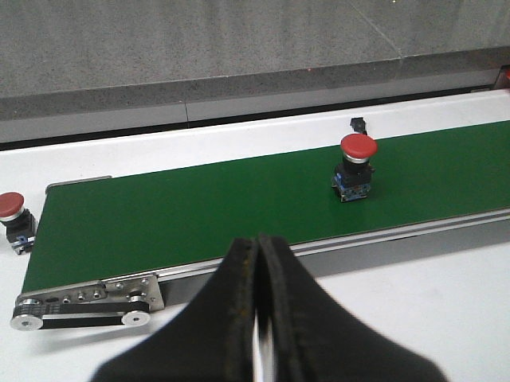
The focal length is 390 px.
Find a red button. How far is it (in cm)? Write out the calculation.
Position in the image: (360, 146)
Endpoints: (341, 146), (377, 146)
Apparent size = 377 - 341 = 36 px
True size ≈ 3.7 cm
Distance = focal length · true size / apparent size = 390 · 3.7 / 36 = 40.1 cm
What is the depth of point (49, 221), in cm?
44.2
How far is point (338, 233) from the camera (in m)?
0.42
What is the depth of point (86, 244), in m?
0.42
